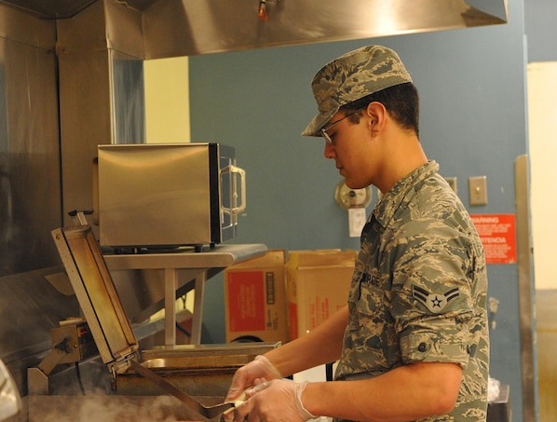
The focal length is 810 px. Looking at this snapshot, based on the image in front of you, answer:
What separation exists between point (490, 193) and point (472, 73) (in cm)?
57

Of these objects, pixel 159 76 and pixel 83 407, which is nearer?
pixel 83 407

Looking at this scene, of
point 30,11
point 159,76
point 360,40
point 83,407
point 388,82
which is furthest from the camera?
point 159,76

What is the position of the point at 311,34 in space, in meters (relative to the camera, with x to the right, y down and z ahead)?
(0.13, -0.67, 3.07)

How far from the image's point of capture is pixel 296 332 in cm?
360

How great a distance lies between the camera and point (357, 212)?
3954mm

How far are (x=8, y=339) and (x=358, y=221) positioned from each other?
2073 mm

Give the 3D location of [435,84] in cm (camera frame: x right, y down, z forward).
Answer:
(75, -60, 386)

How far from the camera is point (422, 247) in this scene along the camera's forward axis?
1587mm

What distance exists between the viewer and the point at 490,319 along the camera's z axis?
381 centimetres

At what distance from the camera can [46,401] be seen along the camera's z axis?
7.24 feet

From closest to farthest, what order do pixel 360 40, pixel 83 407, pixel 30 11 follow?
1. pixel 83 407
2. pixel 30 11
3. pixel 360 40

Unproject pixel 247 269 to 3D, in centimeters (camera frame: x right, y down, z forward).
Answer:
(-15, 28, 382)

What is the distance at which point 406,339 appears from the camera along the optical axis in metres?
1.55

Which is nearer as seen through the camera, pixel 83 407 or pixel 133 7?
pixel 83 407

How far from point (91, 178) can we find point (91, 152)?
10 centimetres

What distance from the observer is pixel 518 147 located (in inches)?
149

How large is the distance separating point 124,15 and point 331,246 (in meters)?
1.60

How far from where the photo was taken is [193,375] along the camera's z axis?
232 centimetres

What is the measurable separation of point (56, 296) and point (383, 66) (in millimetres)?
1363

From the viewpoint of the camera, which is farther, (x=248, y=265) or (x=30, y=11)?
(x=248, y=265)

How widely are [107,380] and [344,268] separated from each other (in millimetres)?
1215

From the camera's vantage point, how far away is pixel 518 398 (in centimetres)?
380
